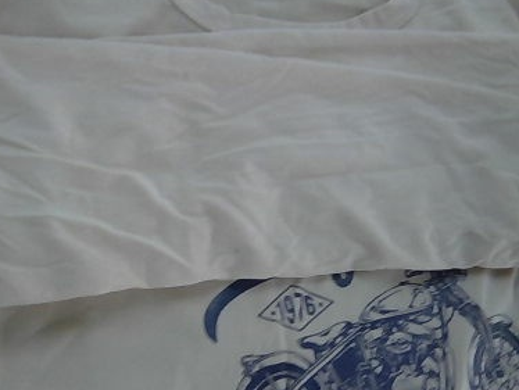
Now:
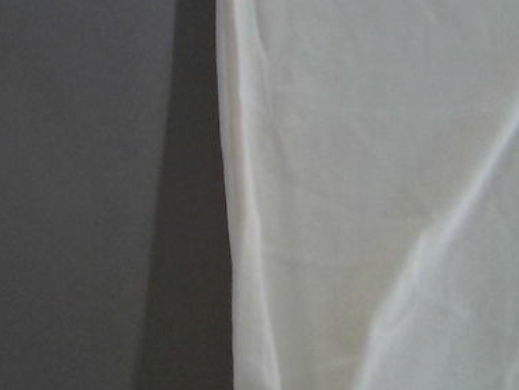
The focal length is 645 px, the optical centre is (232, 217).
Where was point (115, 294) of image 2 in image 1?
out of view
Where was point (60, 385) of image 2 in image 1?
out of view
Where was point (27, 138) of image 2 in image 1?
out of view
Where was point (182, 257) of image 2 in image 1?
out of view
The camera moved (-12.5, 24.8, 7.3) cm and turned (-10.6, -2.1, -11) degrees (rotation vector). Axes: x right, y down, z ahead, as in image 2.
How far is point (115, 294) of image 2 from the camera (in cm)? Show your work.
In image 1: out of view, so can't triangulate
Depth ≈ 18.3 cm
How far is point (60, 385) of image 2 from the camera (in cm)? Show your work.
In image 1: out of view, so can't triangulate
Depth ≈ 17.9 cm
